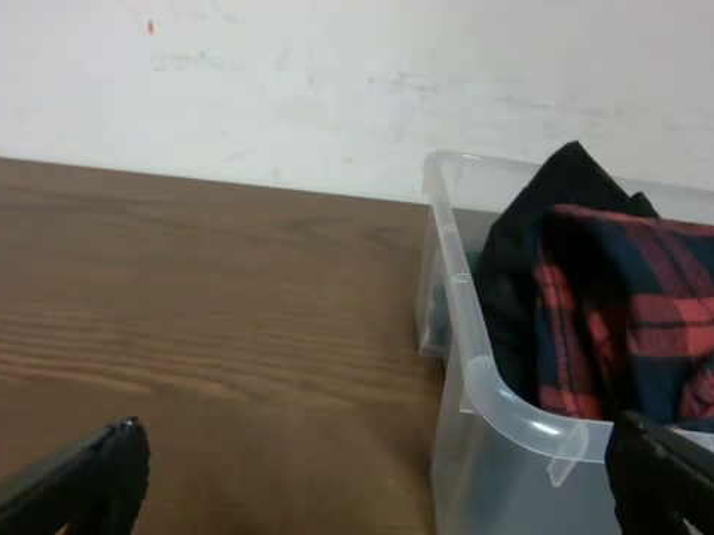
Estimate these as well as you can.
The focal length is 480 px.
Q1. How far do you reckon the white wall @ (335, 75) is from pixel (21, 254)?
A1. 35.8 centimeters

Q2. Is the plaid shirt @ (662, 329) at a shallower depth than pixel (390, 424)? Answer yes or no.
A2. yes

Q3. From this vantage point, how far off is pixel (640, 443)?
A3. 8.0 centimeters

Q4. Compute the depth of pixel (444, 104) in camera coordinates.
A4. 55.9 centimeters

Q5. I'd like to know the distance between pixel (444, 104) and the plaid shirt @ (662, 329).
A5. 42.2 centimeters

